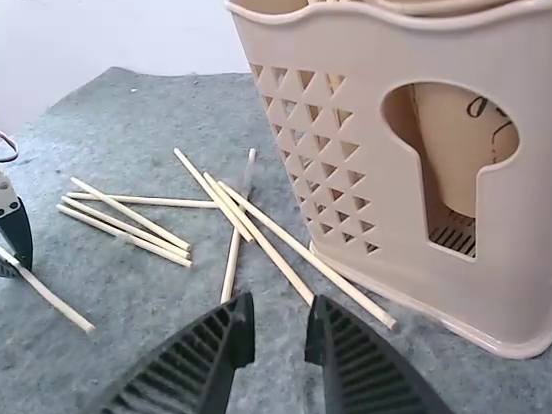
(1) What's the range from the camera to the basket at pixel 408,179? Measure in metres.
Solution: 0.182 m
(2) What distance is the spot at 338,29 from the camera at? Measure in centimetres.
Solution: 16.0 cm
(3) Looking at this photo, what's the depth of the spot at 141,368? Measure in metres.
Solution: 0.095 m
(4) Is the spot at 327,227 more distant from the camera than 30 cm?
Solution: No
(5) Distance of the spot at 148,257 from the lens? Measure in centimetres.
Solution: 33.0 cm
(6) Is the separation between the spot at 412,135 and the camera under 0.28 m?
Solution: Yes
